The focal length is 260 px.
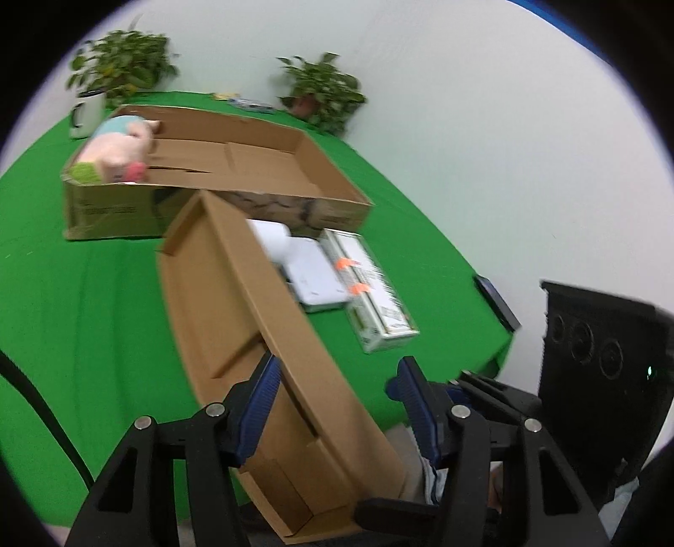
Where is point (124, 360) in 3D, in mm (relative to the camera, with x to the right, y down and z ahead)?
(-169, 57, 147)

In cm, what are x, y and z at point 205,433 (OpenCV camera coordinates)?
(-3.9, 4.3, 6.1)

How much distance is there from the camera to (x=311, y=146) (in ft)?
1.688

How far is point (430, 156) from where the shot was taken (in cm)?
74.9

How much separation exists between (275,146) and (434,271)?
18.35 inches

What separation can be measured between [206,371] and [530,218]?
0.756 m

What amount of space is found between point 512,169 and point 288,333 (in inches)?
29.50

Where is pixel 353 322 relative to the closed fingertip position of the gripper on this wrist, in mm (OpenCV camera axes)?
(18, 5, 168)

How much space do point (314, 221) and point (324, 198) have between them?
37mm

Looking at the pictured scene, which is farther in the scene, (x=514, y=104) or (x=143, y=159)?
(x=514, y=104)

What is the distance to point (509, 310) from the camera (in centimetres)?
55.0

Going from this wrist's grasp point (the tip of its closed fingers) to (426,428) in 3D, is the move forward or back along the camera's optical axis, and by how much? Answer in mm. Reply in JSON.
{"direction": "back", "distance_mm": 61}

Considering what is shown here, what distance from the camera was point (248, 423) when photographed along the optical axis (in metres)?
0.072

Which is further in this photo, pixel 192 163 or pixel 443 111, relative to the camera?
pixel 443 111

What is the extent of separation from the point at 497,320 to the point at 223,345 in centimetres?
58.5

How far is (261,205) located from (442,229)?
0.641m

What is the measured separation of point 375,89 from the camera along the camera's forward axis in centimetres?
88.1

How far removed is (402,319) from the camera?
0.967ft

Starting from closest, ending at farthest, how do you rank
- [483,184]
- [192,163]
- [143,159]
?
[143,159], [192,163], [483,184]

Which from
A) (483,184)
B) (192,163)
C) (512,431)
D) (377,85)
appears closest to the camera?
(512,431)

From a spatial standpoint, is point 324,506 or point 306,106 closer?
point 324,506

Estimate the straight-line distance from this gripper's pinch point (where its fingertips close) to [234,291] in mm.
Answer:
85

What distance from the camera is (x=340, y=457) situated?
0.100 metres

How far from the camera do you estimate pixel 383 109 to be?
0.868m

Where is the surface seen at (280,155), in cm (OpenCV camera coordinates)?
(-13.3, -31.4, 53.5)

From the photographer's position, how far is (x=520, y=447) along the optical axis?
51 millimetres

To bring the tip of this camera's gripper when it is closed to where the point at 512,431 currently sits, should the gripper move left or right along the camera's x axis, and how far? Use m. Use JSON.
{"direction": "right", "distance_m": 0.057}
